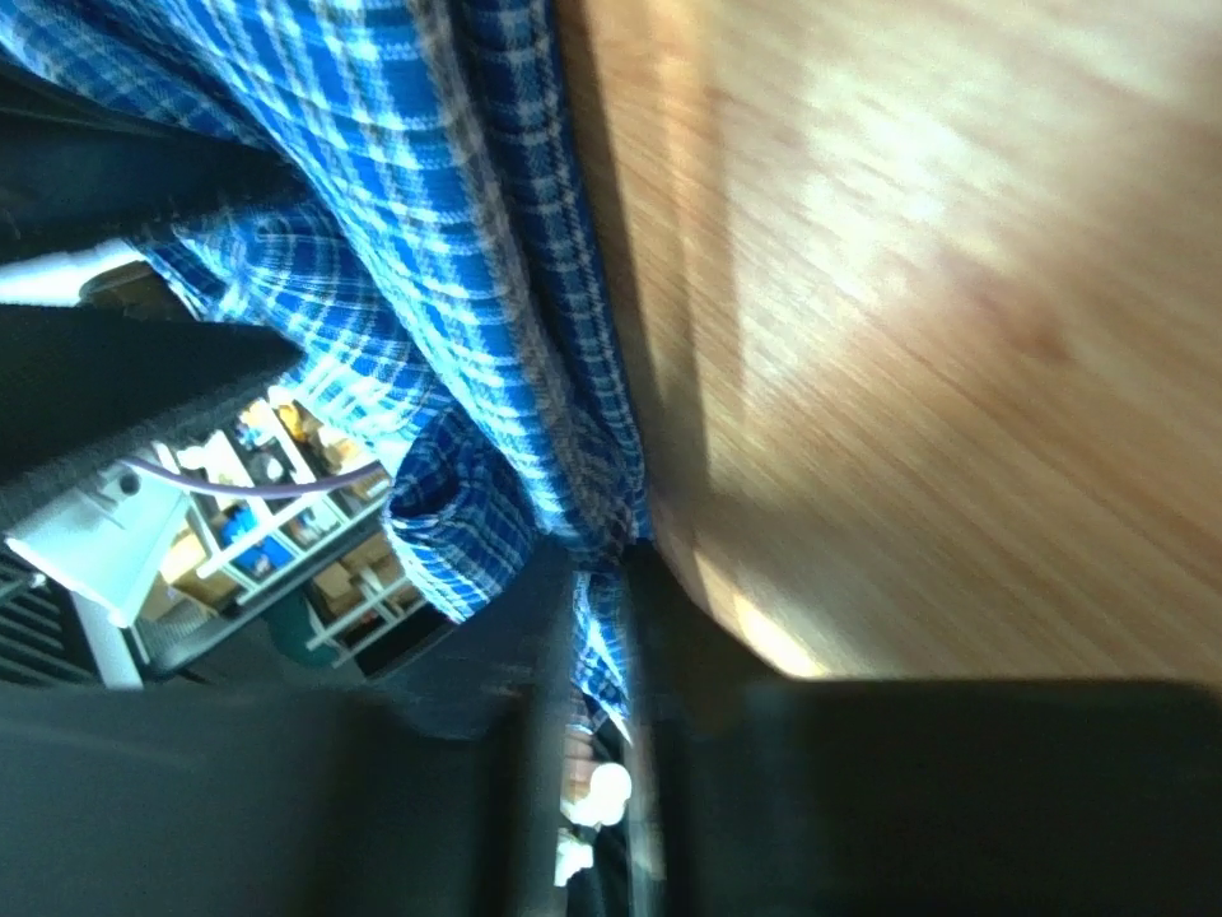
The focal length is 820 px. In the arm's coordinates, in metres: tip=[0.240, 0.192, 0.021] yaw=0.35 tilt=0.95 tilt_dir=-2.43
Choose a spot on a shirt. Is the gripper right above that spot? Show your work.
Shirt: pixel (428, 173)
Where the gripper would land: (655, 507)
Gap right in the image ~ -0.020 m
Gap up in the image ~ 0.082 m
Image right, in the arm's axes = (cos(yaw), sin(yaw)) = (cos(0.35), sin(0.35)) = (0.939, 0.343)
Image up, in the arm's axes = (-sin(yaw), cos(yaw)) = (-0.343, 0.939)
Move = gap right * image right + gap up * image up = -0.020 * (0.939, 0.343) + 0.082 * (-0.343, 0.939) = (-0.047, 0.070) m
Target = tip + move = (0.240, 0.192) + (-0.047, 0.070) = (0.193, 0.262) m
Distance to move = sqrt((-0.047)**2 + 0.070**2) = 0.084 m
Lined up (within 0.02 m)? 0.084 >= 0.02, so no
